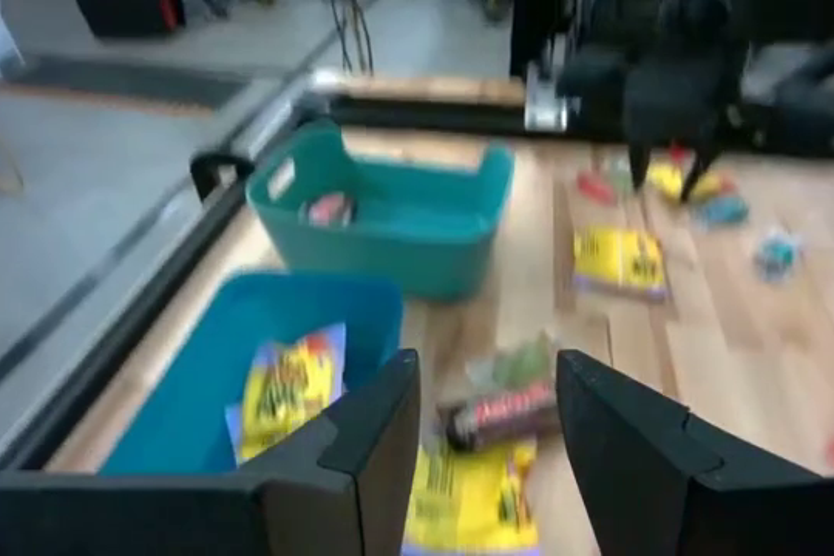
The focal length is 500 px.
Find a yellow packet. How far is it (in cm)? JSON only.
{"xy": [617, 252], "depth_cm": 44.6}
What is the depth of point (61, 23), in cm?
356.1
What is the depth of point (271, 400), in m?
0.320
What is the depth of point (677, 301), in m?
0.412
